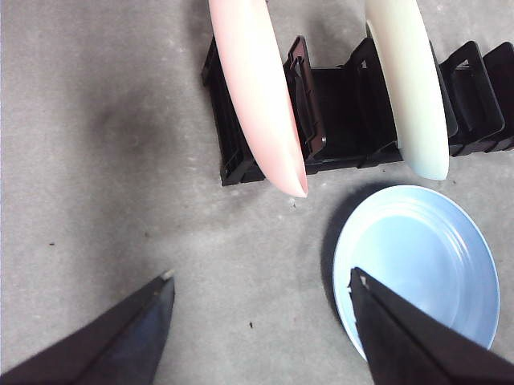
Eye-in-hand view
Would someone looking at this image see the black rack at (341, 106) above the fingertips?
yes
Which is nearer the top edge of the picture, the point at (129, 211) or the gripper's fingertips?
the point at (129, 211)
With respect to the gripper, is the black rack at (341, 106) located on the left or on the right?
right
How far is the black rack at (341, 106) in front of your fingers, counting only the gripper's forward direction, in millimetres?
approximately 314mm
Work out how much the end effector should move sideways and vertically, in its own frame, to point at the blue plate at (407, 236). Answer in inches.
right by 6.2in / down by 4.5in
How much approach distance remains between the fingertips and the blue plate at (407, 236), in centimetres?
approximately 25.5cm
